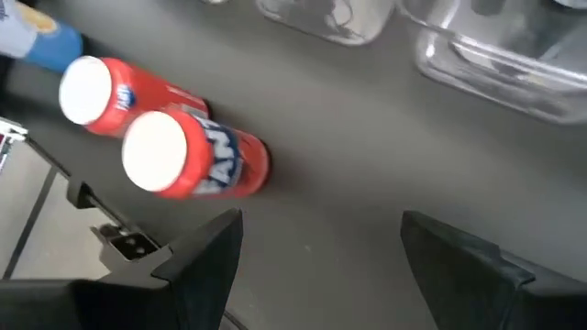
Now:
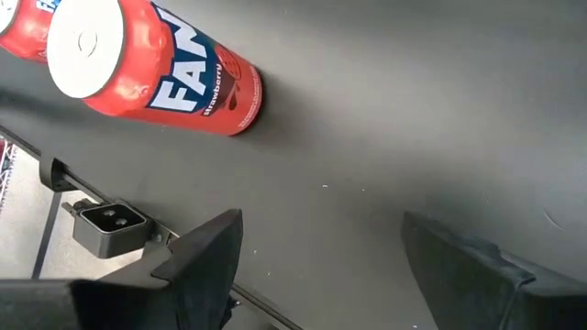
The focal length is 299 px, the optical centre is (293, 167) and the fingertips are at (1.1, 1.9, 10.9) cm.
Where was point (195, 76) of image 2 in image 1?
[224, 172]
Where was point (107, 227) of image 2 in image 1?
[129, 255]
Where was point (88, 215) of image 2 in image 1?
[114, 242]
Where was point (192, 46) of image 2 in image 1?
[225, 152]
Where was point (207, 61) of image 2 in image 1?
[234, 160]
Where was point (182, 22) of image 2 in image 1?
[219, 134]
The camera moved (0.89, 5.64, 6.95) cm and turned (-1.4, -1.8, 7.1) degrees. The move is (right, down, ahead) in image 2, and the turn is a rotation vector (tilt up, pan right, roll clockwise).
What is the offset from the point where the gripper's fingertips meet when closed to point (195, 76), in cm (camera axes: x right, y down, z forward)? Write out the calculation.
Same point in image 1: (224, 172)
Lens distortion: small
Without the rotation = (224, 172) rotated by (1.4, 1.8, -7.1) degrees = (235, 173)
Disparity in y = 173 - 76 = 97 px
Pixels from centre = 173 - 167 = 6 px
Depth = (focal length * move down - pixels from centre * move ahead) / disparity = (299 * 5.64 - 6 * 6.95) / 97 = (1686.36 - 41.7) / 97 = 1644.66 / 97 = 17.0 cm
Right of the camera = (x - centre x) * depth / focal length = (195 - 293) * 17.0 / 299 = -5.6 cm
Down from the camera = (y - centre y) * depth / focal length = (76 - 167) * 17.0 / 299 = -5.2 cm
Offset = (right, down, depth) - fingertips = (-5.6, -5.2, 17.0) - (1.1, 1.9, 10.9) = (-6.7, -7.1, 6.1) cm
Would closing now pinch that exact spot? no
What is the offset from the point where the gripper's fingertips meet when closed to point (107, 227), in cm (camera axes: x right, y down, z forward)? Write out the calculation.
Same point in image 1: (129, 255)
Lens distortion: small
Without the rotation = (129, 255) rotated by (1.4, 1.8, -7.1) degrees = (153, 264)
Disparity in x = 153 - 107 = 46 px
Pixels from centre = 153 - 293 = -140 px
Depth = (focal length * move right - pixels from centre * move ahead) / disparity = (299 * 0.89 - (-140) * 6.95) / 46 = (266.11 - (-973)) / 46 = 1239.11 / 46 = 26.9 cm
Right of the camera ≈ -16.9 cm
Down from the camera ≈ 5.5 cm
Offset = (right, down, depth) - fingertips = (-16.9, 5.5, 26.9) - (1.1, 1.9, 10.9) = (-18.0, 3.6, 16.0) cm
Would closing now pinch that exact spot? no
